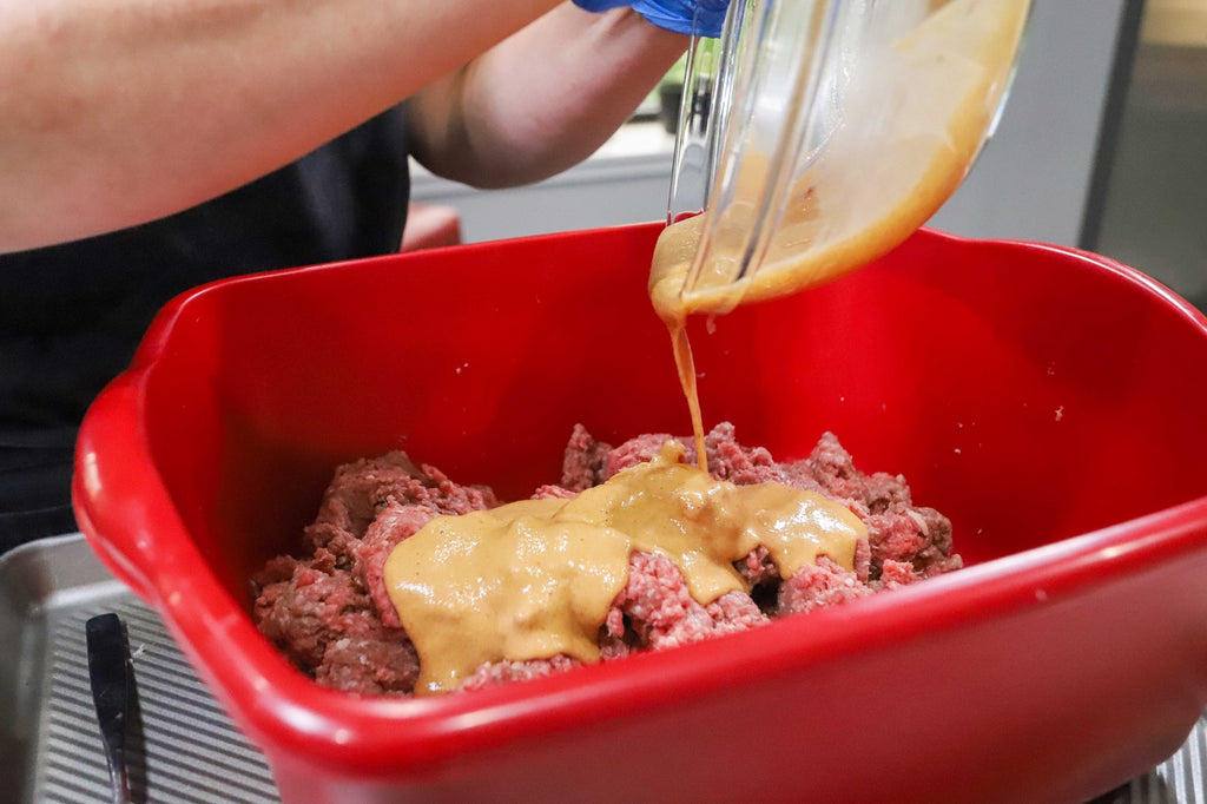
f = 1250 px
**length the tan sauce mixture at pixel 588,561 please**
approximately 16.5 centimeters

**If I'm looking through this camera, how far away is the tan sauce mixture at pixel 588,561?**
approximately 43.9 centimeters

